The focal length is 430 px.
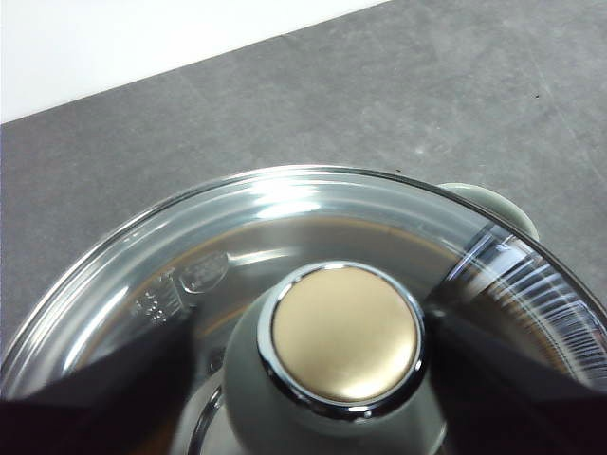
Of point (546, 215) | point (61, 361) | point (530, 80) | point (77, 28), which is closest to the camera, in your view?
point (61, 361)

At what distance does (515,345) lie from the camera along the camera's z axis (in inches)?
7.81

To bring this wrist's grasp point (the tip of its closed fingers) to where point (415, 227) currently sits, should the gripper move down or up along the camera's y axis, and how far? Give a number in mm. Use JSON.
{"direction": "up", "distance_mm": 27}

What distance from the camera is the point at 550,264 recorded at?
195 mm

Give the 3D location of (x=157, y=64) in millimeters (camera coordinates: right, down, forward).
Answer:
(-188, -201, 531)

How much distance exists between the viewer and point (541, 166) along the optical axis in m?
0.438

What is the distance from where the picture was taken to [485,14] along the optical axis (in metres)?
0.640

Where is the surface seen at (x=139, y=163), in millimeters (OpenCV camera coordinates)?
(-170, -65, 431)

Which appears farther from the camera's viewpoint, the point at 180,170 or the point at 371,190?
the point at 180,170

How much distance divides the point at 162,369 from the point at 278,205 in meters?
0.133

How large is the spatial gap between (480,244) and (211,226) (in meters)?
0.134

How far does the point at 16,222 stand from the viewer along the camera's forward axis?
38.6 cm

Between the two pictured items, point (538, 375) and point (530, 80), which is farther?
point (530, 80)

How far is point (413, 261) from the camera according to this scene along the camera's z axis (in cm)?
22.2

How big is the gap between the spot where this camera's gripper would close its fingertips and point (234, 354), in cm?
2.6

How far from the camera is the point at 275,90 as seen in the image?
0.514 m

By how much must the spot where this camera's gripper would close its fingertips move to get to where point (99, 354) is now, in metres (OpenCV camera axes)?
(-0.089, 0.026, 0.050)

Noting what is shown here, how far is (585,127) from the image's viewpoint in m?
0.477

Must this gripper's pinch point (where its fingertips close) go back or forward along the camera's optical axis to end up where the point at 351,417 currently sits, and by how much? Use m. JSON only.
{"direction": "back", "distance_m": 0.030}

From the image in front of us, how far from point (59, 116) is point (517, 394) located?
0.533 m

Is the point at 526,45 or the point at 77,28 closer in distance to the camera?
the point at 77,28

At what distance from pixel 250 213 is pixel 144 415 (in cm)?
13.7

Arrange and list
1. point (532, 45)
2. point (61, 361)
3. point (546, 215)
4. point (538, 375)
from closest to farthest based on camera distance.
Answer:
point (538, 375) → point (61, 361) → point (546, 215) → point (532, 45)

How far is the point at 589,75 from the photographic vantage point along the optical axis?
543 mm

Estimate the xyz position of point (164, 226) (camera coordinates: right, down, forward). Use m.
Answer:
(-0.072, -0.001, 0.212)

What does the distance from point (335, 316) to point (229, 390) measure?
0.041 meters
